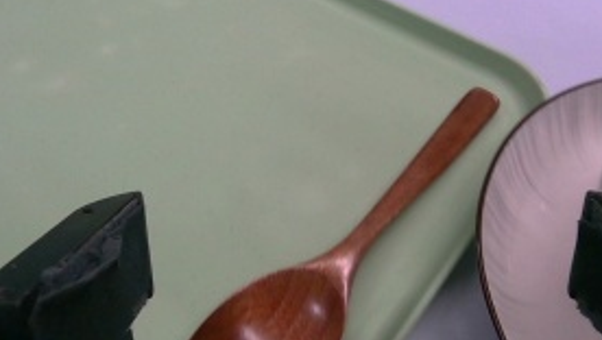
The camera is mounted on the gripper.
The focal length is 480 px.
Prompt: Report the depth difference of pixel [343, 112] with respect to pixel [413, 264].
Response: about 4.7 cm

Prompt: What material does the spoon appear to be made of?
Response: Brown wood

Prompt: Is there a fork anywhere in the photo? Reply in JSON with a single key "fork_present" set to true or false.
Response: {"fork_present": false}

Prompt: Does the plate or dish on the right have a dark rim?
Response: Yes, it does

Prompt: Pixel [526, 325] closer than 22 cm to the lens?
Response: yep

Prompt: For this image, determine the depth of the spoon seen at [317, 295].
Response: about 15.8 cm

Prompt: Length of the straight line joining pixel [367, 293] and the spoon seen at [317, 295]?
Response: about 2.1 cm

